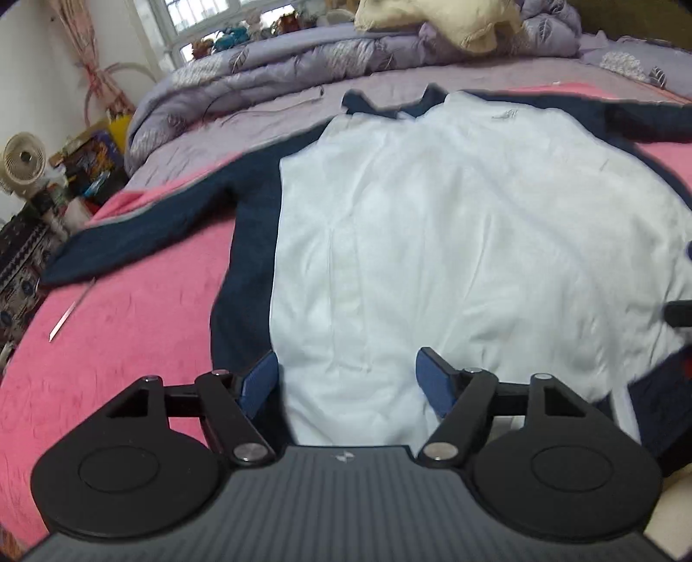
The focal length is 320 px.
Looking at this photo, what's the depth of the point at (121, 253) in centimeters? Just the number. 34.0
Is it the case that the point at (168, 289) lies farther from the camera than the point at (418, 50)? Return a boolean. false
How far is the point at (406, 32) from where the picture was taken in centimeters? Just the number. 79.7
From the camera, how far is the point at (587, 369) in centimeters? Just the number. 12.5
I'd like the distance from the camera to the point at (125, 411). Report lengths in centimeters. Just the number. 7.2
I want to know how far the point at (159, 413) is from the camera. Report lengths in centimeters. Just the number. 7.0
